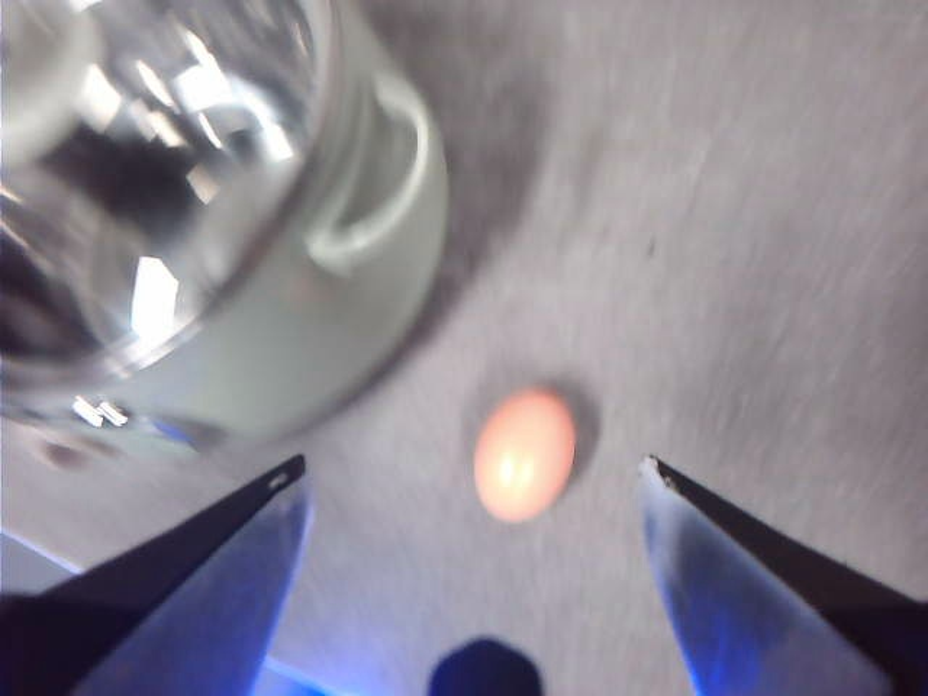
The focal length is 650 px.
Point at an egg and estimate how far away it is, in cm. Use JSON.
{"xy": [524, 454], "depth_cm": 28.3}
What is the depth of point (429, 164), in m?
0.24
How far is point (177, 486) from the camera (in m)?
0.37
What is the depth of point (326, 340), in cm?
28.4
